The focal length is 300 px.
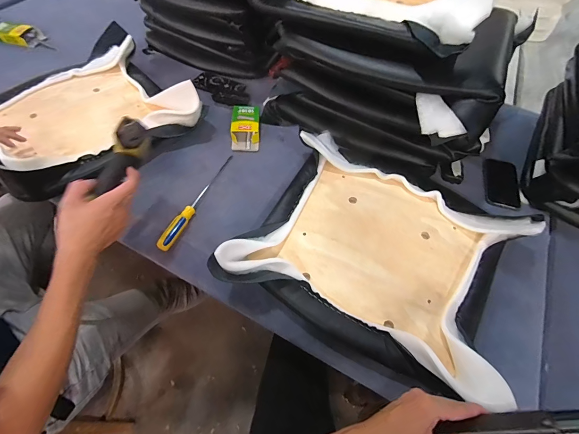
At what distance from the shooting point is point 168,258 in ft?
2.136

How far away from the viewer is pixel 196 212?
70.1 centimetres

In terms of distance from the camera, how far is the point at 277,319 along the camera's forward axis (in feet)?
1.937

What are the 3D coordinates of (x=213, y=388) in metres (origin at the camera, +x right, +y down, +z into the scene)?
(-0.305, 0.691, 1.227)

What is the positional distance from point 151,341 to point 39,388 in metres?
1.071

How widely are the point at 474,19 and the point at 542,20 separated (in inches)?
63.82

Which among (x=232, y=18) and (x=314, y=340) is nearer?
(x=314, y=340)

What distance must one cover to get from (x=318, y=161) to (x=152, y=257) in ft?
1.459

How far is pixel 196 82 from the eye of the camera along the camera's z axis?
0.995 metres

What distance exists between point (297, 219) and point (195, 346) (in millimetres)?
914

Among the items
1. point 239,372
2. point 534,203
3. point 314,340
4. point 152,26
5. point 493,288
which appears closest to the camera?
point 314,340

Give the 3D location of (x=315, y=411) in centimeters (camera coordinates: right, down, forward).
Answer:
(5.5, 41.4, 64.7)

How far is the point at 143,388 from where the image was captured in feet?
3.927

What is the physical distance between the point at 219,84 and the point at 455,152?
0.740 m

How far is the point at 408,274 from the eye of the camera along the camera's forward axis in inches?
23.73

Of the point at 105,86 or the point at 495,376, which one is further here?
the point at 105,86

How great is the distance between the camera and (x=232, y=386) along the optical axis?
1.233 meters

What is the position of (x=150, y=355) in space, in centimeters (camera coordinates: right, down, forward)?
(-57.1, 57.0, 124.5)

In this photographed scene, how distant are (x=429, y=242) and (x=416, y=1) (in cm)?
56.4

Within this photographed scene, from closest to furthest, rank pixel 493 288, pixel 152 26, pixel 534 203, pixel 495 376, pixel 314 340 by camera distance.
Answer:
pixel 495 376 < pixel 314 340 < pixel 493 288 < pixel 534 203 < pixel 152 26

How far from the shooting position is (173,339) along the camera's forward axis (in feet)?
4.157

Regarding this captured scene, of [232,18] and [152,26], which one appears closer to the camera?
[232,18]

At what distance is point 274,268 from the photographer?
569 millimetres
